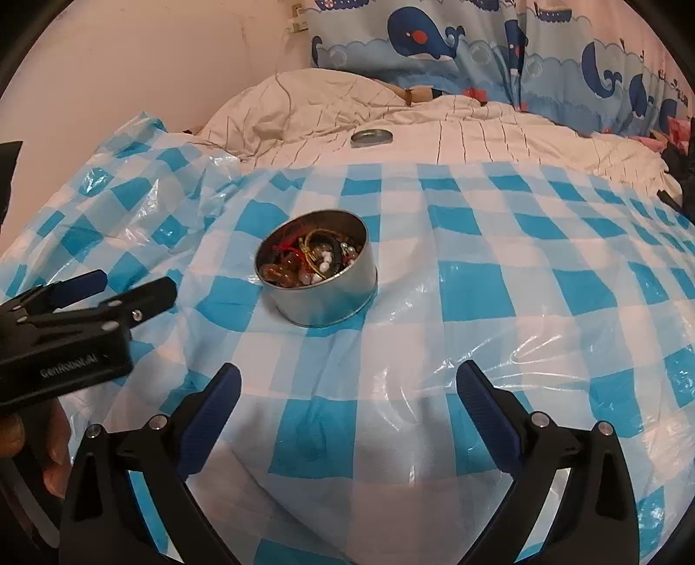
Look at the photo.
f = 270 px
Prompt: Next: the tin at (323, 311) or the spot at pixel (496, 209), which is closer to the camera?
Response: the tin at (323, 311)

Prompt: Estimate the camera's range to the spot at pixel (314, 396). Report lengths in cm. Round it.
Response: approximately 16 cm

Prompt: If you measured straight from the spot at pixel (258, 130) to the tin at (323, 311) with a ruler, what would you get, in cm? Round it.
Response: approximately 64 cm

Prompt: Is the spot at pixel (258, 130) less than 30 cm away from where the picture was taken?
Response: no

